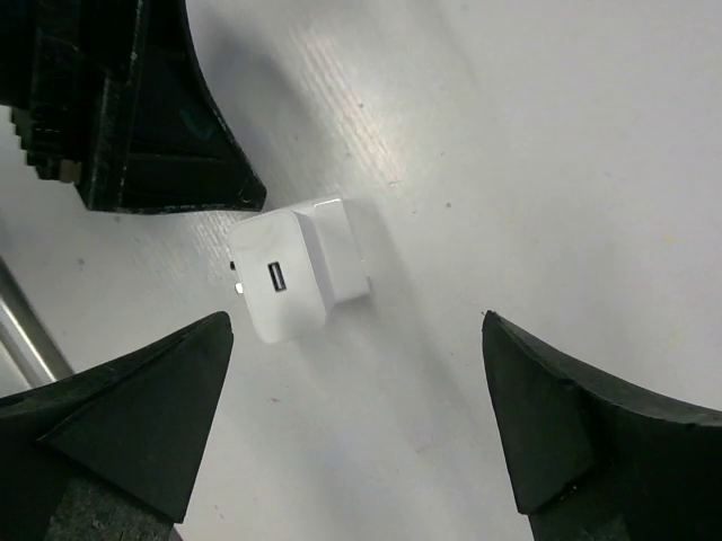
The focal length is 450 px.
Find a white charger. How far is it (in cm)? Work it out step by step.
Pixel: (297, 259)
Endpoints: (279, 210), (318, 328)
Size in pixels = √((318 - 279)² + (328 - 210)²) = 124 px
Real size ≈ 5.3 cm
Distance from the camera = focal length · real size / size in pixels = 450 · 5.3 / 124 = 19.2 cm
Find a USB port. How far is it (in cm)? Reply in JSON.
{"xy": [276, 276], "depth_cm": 18.9}
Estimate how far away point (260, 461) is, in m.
0.310
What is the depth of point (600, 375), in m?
0.091
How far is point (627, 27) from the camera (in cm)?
29.1
